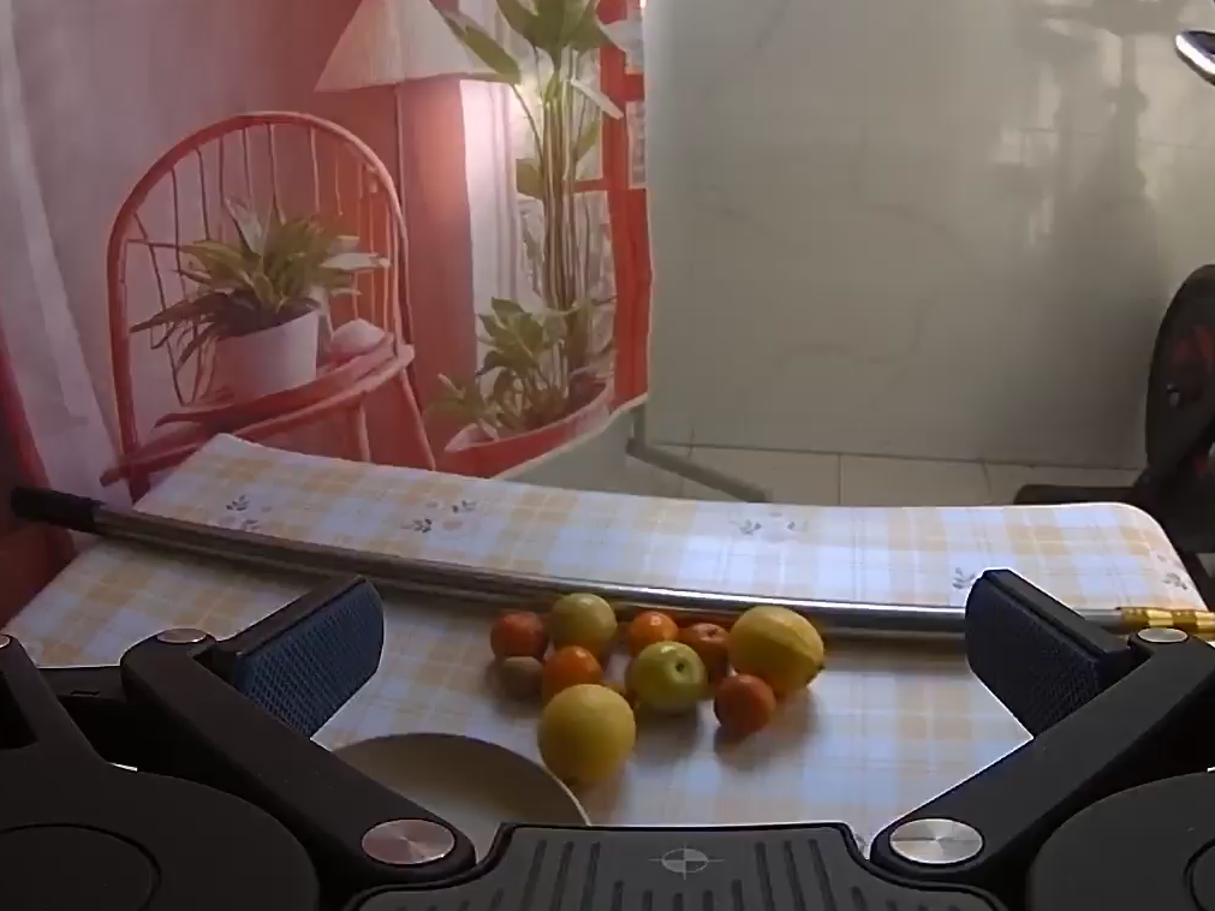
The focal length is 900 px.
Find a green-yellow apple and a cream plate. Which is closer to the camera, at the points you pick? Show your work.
Green-yellow apple: pixel (665, 674), depth ≈ 52.7 cm
Cream plate: pixel (464, 774), depth ≈ 47.6 cm
Compare the depths: 47.6 < 52.7
Answer: cream plate
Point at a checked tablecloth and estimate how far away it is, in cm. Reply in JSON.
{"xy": [837, 552], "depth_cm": 70.8}
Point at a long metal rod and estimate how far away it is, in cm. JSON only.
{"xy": [476, 576], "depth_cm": 63.6}
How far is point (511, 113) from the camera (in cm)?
122.0
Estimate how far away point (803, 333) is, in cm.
171.1
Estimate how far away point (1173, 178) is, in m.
1.50
